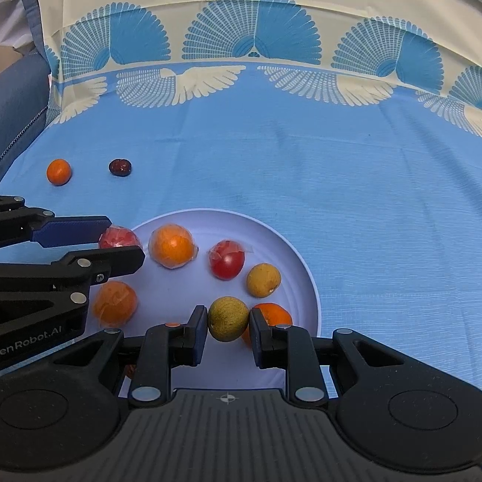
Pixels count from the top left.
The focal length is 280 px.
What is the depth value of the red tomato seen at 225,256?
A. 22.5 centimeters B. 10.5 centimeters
A.

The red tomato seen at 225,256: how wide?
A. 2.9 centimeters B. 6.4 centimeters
A.

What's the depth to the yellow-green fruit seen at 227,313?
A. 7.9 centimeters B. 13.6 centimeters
B.

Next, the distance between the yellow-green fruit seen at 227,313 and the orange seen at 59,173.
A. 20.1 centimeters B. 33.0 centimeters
B.

